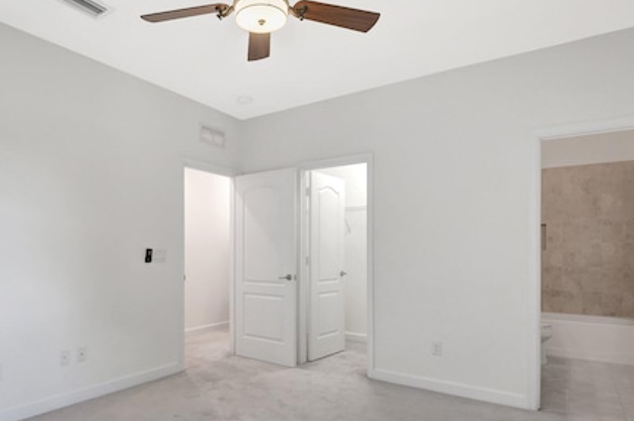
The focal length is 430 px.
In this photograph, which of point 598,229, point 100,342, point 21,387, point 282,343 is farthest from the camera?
point 598,229

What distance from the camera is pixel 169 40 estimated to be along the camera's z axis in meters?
3.21

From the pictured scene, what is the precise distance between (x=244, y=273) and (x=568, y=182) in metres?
4.02

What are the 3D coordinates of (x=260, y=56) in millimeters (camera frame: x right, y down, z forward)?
(-354, -922, 2674)

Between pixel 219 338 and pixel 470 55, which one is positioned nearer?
pixel 470 55

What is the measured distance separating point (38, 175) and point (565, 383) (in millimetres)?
4831

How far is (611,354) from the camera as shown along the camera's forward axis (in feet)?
16.7

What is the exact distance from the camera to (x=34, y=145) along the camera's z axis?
3.01 meters

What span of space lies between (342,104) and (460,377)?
2744 millimetres

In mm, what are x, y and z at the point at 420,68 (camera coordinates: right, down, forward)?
(848, -1189, 3929)

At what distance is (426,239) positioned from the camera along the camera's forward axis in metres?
3.96

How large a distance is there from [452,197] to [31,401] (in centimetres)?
370

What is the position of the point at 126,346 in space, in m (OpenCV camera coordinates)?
(-1.68, 1.21, 3.55)

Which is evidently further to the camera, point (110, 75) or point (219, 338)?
point (219, 338)

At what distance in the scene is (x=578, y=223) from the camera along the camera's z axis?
558 centimetres

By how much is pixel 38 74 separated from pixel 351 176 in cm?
393

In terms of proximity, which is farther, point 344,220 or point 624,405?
point 344,220

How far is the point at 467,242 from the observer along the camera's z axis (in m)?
3.79

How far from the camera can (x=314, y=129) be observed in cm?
464

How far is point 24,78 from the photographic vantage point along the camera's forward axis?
2.99 m

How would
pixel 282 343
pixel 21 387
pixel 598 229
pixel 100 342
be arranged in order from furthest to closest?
pixel 598 229, pixel 282 343, pixel 100 342, pixel 21 387

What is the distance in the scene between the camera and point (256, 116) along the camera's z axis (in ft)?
16.5

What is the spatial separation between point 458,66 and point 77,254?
351 centimetres
